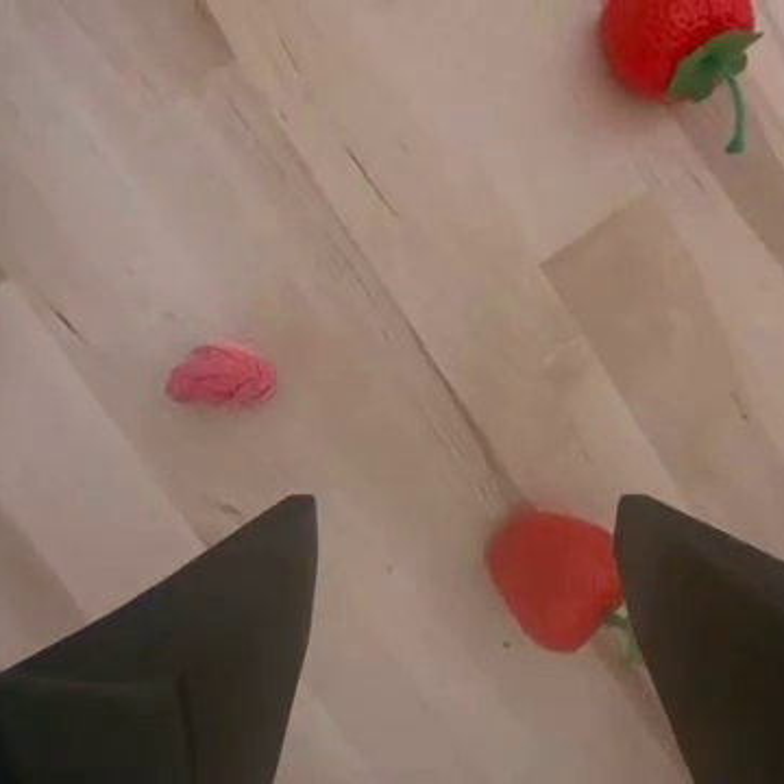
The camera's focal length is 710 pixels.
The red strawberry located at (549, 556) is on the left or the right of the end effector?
Right.
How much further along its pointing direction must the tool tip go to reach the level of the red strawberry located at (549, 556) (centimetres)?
About 8.8 cm.
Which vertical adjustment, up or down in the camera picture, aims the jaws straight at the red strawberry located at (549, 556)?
Down.
